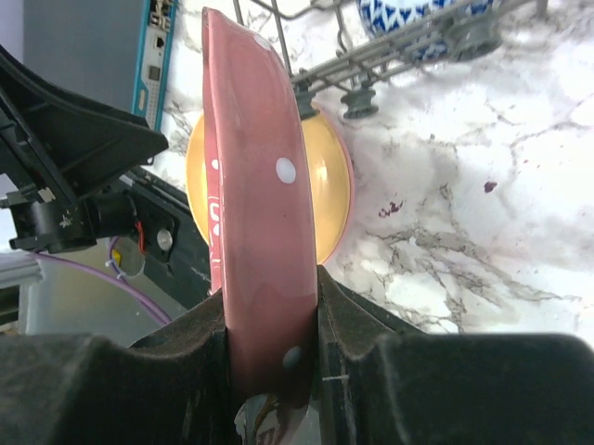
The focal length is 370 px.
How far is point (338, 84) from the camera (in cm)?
30.7
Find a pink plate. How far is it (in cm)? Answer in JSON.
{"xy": [261, 213], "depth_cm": 8.9}
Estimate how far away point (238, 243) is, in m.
0.086
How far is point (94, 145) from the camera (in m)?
0.250
